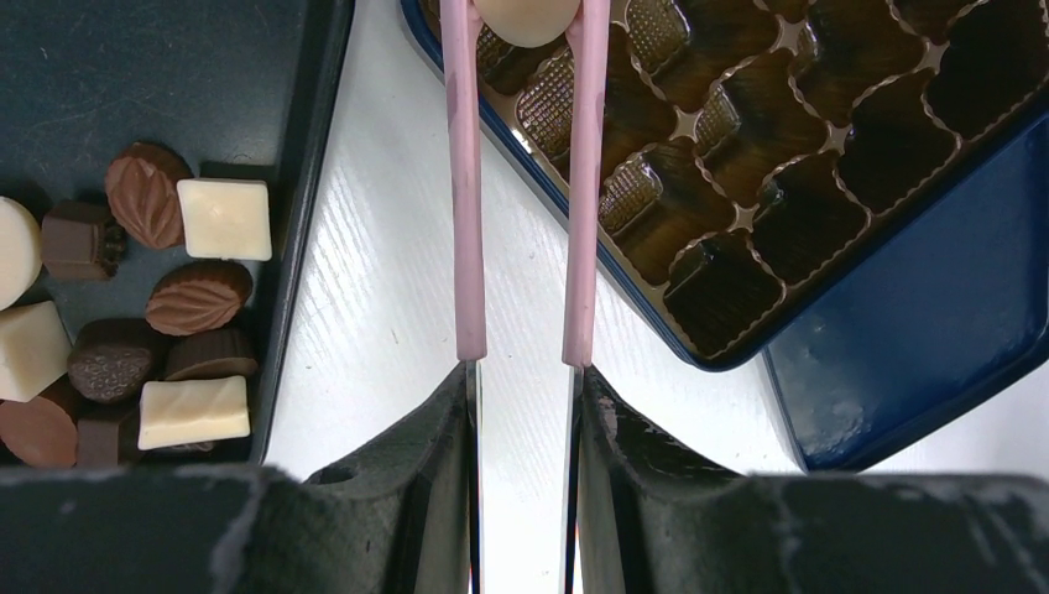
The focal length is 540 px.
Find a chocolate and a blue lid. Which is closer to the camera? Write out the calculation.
Chocolate: at (198, 297), depth ≈ 19.1 cm
Blue lid: at (919, 337), depth ≈ 31.2 cm
Comparison: 19.1 < 31.2
Answer: chocolate
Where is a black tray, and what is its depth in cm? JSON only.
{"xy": [202, 77], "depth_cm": 17.7}
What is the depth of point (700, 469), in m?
0.075
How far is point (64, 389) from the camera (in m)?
0.195
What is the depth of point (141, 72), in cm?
17.2
